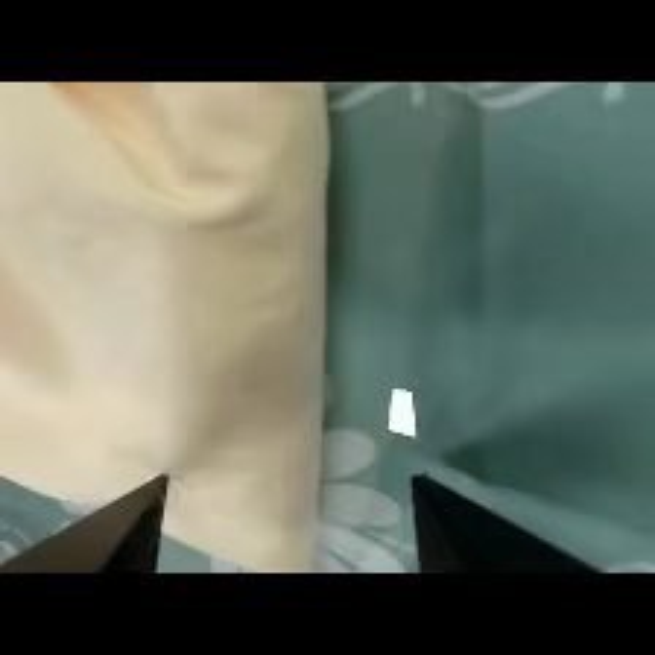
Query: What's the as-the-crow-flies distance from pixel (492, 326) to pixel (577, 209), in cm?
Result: 2.9 centimetres
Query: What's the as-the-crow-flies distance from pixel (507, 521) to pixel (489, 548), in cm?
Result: 1.4 centimetres
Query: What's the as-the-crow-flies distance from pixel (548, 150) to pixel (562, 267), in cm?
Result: 2.1 centimetres
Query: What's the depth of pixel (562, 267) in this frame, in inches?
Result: 4.9 inches
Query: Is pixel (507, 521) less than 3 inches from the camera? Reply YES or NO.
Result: NO
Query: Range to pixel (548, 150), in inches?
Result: 4.6 inches
